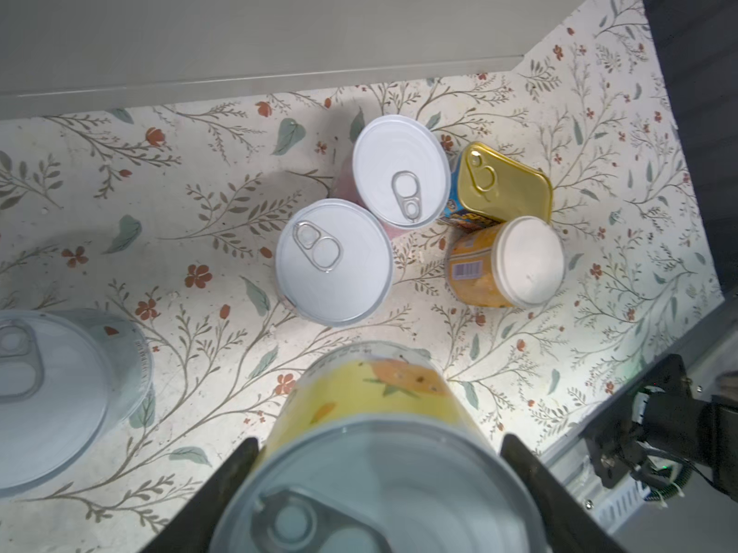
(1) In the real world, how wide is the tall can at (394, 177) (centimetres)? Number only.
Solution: 7.5
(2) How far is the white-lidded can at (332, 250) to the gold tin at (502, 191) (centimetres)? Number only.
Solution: 15.9
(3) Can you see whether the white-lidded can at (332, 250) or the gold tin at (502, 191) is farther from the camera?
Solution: gold tin
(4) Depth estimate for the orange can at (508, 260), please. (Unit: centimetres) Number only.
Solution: 22.8
